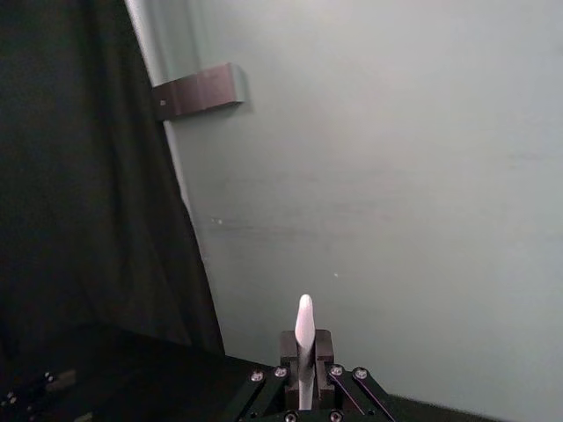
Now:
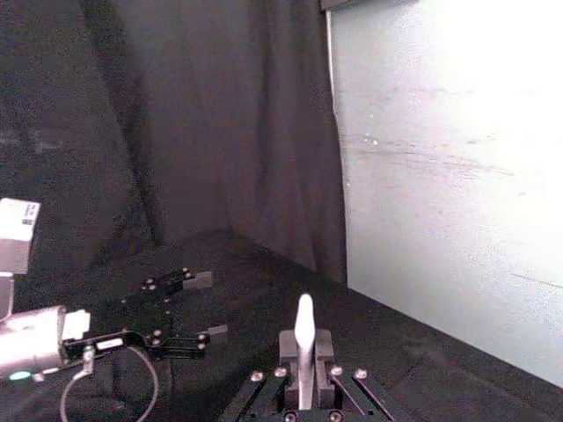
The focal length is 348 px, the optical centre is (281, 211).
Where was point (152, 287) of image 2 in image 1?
[13, 400]
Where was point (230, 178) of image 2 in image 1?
[91, 274]
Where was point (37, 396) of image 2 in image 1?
out of view
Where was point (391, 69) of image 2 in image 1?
[220, 164]
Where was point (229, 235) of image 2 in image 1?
[95, 329]
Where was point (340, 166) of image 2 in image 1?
[196, 245]
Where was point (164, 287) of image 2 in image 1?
[26, 395]
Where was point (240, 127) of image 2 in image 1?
[95, 226]
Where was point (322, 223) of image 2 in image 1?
[188, 298]
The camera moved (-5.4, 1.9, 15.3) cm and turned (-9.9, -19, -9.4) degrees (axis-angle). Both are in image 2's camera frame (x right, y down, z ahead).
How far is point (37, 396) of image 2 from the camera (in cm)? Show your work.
Match in image 1: out of view, so can't triangulate
Depth by eye ≈ 42.0 cm
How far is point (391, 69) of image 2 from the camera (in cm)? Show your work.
Match in image 1: (220, 164)
Lens distortion: small
With the camera's turn undone = (220, 164) rotated by (9.9, 19, 9.4) degrees = (350, 100)
Shift in x = 350 - 391 = -41 px
Pixels from centre = 350 - 281 = 69 px
Depth = (focal length * move right - pixels from centre * move ahead) / shift = (348 * (-5.4) - 69 * 15.3) / (-41) = (-1879.2 - 1055.7) / (-41) = -2934.9 / (-41) = 71.6 cm
